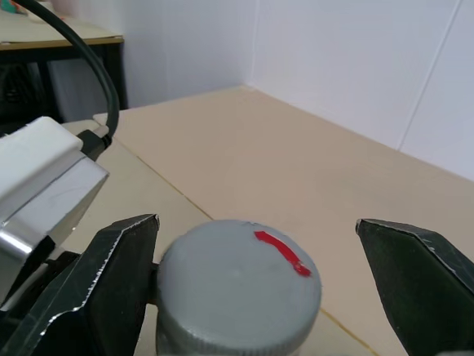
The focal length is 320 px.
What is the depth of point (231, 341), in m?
0.07
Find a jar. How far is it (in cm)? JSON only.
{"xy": [240, 286], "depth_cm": 8.3}
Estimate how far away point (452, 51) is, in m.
0.51
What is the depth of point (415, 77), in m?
0.56
